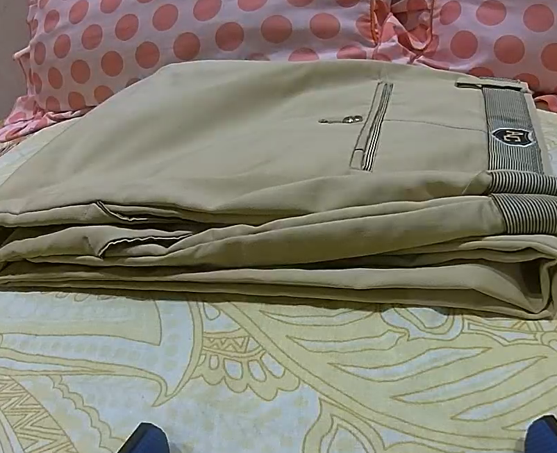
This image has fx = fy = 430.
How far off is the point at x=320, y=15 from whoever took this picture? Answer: 0.367 meters
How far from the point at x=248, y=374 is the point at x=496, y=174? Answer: 0.118 meters
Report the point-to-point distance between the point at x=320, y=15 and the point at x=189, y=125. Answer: 0.195 meters
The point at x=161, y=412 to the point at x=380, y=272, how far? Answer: 0.087 meters
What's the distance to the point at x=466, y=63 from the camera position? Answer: 0.352 meters
